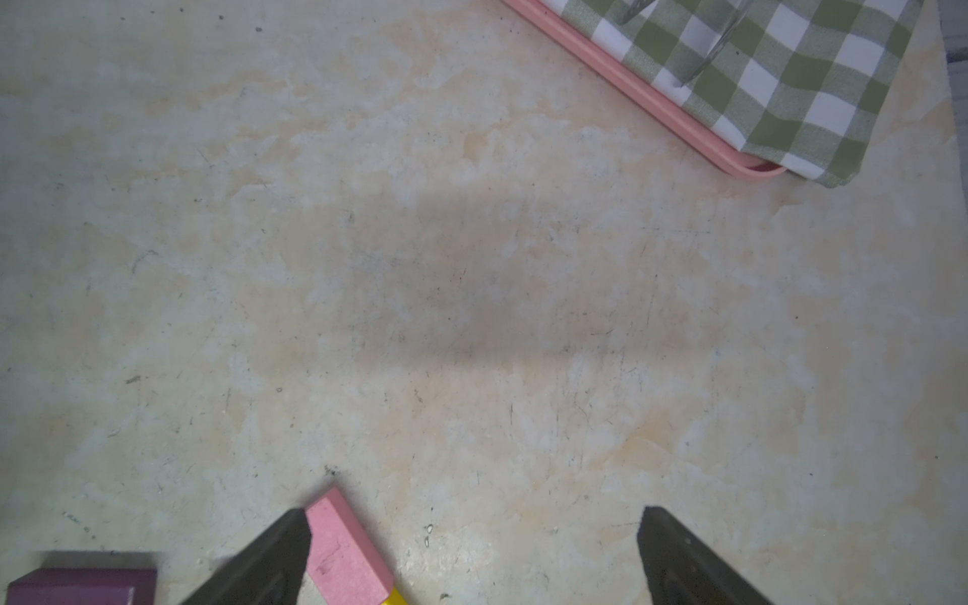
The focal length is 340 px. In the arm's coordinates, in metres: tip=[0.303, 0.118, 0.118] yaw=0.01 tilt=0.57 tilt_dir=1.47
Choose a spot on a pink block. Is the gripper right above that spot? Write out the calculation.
Pink block: at (348, 570)
Going straight down, the gripper lands at: (468, 428)
Gap right in the picture ≈ -0.062 m
Gap up in the picture ≈ -0.063 m
Picture right, in the arm's axes = (cos(yaw), sin(yaw)) = (cos(0.01), sin(0.01)) = (1.000, 0.010)
Picture up, in the arm's axes = (-sin(yaw), cos(yaw)) = (-0.010, 1.000)
Move = gap right · picture right + gap up · picture up = -0.062 · (1.000, 0.010) + (-0.063) · (-0.010, 1.000) = (-0.061, -0.064) m
New position = tip + move = (0.303, 0.118) + (-0.061, -0.064) = (0.242, 0.054) m
Length of the move = √((-0.061)² + (-0.064)²) = 0.088 m
Lined up (within 0.02 m)? 0.088 ≥ 0.02, so no
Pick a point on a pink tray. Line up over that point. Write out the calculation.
Pink tray: at (741, 165)
Going straight down, the gripper lands at: (468, 428)
Gap right in the picture ≈ 0.171 m
Gap up in the picture ≈ 0.151 m
Picture right, in the arm's axes = (cos(yaw), sin(yaw)) = (cos(0.01), sin(0.01)) = (1.000, 0.010)
Picture up, in the arm's axes = (-sin(yaw), cos(yaw)) = (-0.010, 1.000)
Move = gap right · picture right + gap up · picture up = 0.171 · (1.000, 0.010) + 0.151 · (-0.010, 1.000) = (0.169, 0.153) m
New position = tip + move = (0.303, 0.118) + (0.169, 0.153) = (0.472, 0.271) m
Length of the move = √(0.169² + 0.153²) = 0.228 m
Lined up to begin with (within 0.02 m)? 0.228 ≥ 0.02, so no
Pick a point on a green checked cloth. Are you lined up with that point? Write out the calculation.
Green checked cloth: at (788, 93)
Going straight down, the gripper lands at: (468, 428)
Gap right in the picture ≈ 0.205 m
Gap up in the picture ≈ 0.198 m
Picture right, in the arm's axes = (cos(yaw), sin(yaw)) = (cos(0.01), sin(0.01)) = (1.000, 0.010)
Picture up, in the arm's axes = (-sin(yaw), cos(yaw)) = (-0.010, 1.000)
Move = gap right · picture right + gap up · picture up = 0.205 · (1.000, 0.010) + 0.198 · (-0.010, 1.000) = (0.203, 0.200) m
New position = tip + move = (0.303, 0.118) + (0.203, 0.200) = (0.506, 0.318) m
Length of the move = √(0.203² + 0.200²) = 0.285 m
Lined up (within 0.02 m)? 0.285 ≥ 0.02, so no
